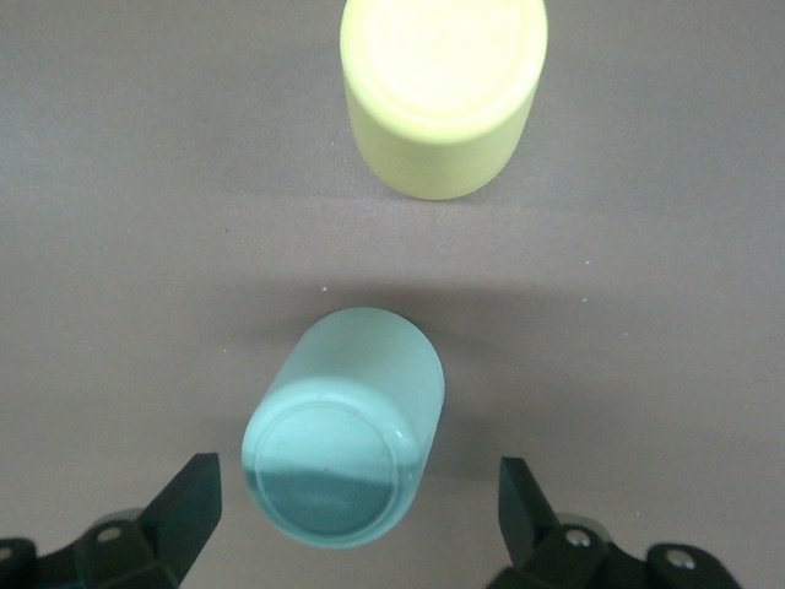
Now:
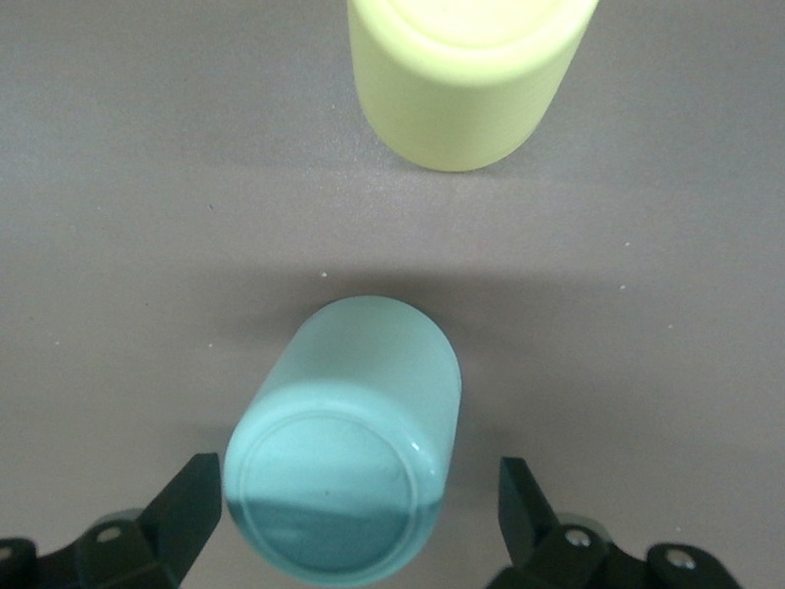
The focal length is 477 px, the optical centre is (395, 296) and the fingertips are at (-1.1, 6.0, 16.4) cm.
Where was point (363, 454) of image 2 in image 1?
[355, 437]
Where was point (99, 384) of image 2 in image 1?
[126, 384]
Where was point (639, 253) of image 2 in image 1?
[598, 270]
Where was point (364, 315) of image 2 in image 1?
[359, 324]
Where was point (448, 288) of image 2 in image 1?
[432, 301]
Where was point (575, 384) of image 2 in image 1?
[546, 384]
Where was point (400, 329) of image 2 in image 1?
[389, 335]
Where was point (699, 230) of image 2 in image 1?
[650, 250]
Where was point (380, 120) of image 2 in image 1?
[372, 161]
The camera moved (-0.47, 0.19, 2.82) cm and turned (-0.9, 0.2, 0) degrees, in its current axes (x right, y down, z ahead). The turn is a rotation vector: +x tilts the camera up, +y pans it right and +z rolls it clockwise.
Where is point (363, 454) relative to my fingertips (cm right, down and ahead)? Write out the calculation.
Same point in image 1: (355, 437)
Lens distortion: small
Without the rotation = (355, 437) rotated by (0.9, -0.2, 0) degrees = (354, 429)
Shift in y = 429 - 454 = -25 px
Pixels from centre = 429 - 296 = 133 px
Depth = (focal length · move down - pixels from centre · move ahead) / shift = (477 · 0.19 - 133 · 2.82) / (-25) = (90.63 - 375.06) / (-25) = -284.43 / (-25) = 11.4 cm
Right of the camera = (x - centre x) · depth / focal length = (363 - 395) · 11.4 / 477 = -0.8 cm
Down from the camera = (y - centre y) · depth / focal length = (454 - 296) · 11.4 / 477 = 3.8 cm
From the fingertips = (right, down, depth) - fingertips = (-0.8, 3.8, 11.4) - (-1.1, 6.0, 16.4) = (0.3, -2.2, -5.0) cm
Between the fingers? no
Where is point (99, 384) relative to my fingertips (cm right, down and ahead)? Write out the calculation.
Same point in image 1: (126, 384)
Lens distortion: small
Without the rotation = (126, 384) rotated by (0.9, -0.2, 0) degrees = (125, 376)
Shift in x = 125 - 99 = 26 px
Pixels from centre = 125 - 395 = -270 px
Depth = (focal length · move right - pixels from centre · move ahead) / shift = (477 · (-0.47) - (-270) · 2.82) / 26 = (-224.19 - (-761.4)) / 26 = 537.21 / 26 = 20.7 cm
Right of the camera ≈ -13.0 cm
Down from the camera ≈ 3.9 cm
From the fingertips = (right, down, depth) - fingertips = (-13.0, 3.9, 20.7) - (-1.1, 6.0, 16.4) = (-11.9, -2.1, 4.3) cm
Between the fingers? no
